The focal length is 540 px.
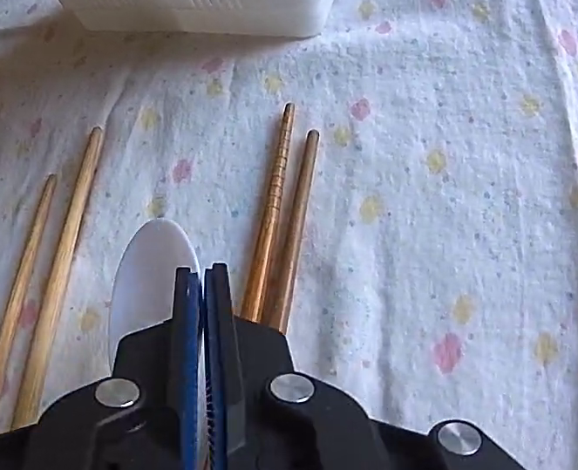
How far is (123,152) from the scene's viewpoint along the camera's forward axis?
0.669ft

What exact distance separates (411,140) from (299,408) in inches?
4.68

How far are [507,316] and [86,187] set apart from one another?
15.7 cm

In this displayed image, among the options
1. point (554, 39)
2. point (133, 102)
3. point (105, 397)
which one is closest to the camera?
point (105, 397)

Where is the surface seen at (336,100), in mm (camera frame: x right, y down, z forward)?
(18, -48, 193)

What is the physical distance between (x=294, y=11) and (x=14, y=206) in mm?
142

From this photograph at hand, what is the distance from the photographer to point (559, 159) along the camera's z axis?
161 mm

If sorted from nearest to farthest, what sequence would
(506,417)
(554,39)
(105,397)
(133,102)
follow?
1. (105,397)
2. (506,417)
3. (554,39)
4. (133,102)

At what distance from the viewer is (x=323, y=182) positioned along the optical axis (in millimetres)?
179

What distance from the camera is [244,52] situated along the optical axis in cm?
21.2

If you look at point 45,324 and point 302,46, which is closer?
point 45,324

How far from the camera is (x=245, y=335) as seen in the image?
0.102 m

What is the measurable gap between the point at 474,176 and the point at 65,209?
0.152 meters

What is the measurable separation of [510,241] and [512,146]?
34 millimetres

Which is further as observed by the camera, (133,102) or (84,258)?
(133,102)

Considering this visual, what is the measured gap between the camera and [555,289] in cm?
14.5

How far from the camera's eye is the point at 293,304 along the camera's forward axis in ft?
0.533

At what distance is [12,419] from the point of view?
0.162 m

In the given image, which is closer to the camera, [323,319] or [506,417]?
[506,417]

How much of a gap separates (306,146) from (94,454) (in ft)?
0.439

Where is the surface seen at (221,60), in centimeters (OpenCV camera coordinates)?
(-2.7, -7.2, 21.2)

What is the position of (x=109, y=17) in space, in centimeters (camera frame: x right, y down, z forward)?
(-8.6, -10.5, 23.6)

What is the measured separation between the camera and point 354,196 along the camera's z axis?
17.4 cm
